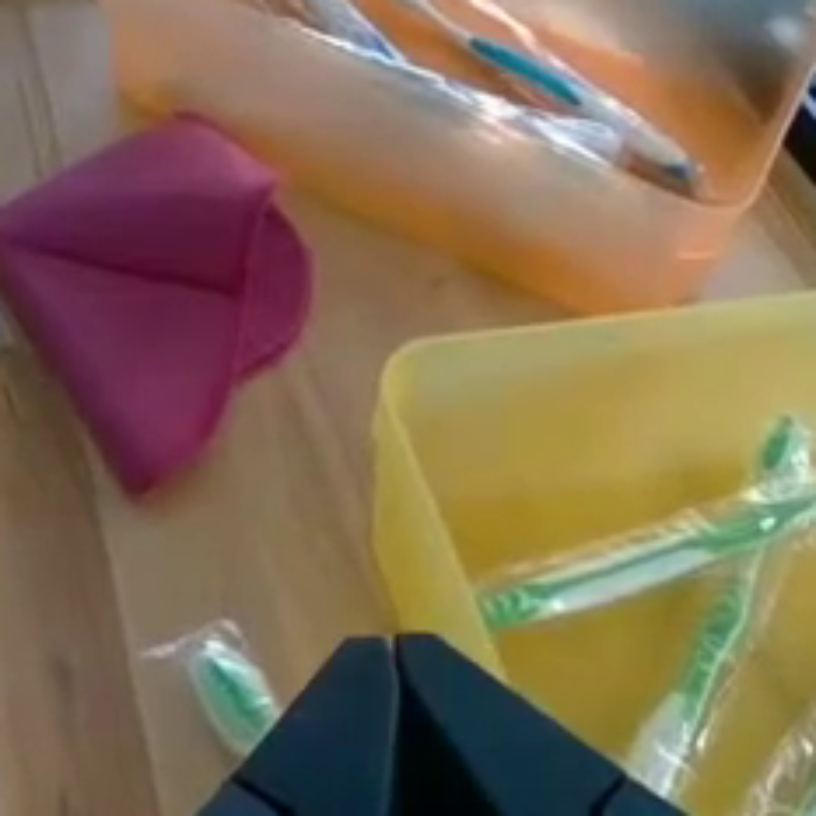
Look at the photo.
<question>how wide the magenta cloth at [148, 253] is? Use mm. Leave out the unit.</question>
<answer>97</answer>
